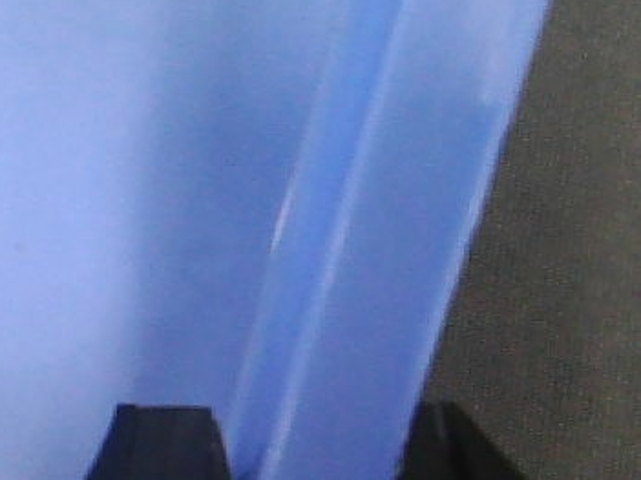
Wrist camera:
**Give me the direct distance from pixel <28, 55> to pixel <634, 276>. Use cm. Roughly is fine. Write numbers in words.**
twenty-four centimetres

**Pixel <280, 323> from pixel <174, 11>, distance? Use cm. Roughly is fine. Write numbers in words.**
five centimetres

**Tell me how far into the scene pixel <28, 55> sits, measured from the camera. Use cm. Roughly is fine. Write numbers in words.**
fifteen centimetres

**Let me know the depth of pixel <280, 323>. Use cm. Roughly is fine. Write numbers in words.**
fifteen centimetres

**What's the z-distance of pixel <203, 238> from the camera? Use cm. Roughly is fine. Write numbers in words.**
fifteen centimetres

**State how much farther from the camera pixel <174, 11> is than pixel <358, 263>. Use cm. Roughly is fine. Write numbers in words.**
five centimetres

**Report the depth value at pixel <475, 134>. Use cm. Roughly is fine. Write numbers in words.**
nine centimetres

**Can you tell how far pixel <634, 276> is from the camera? Use cm. Roughly is fine. Write numbers in words.**
thirty-two centimetres

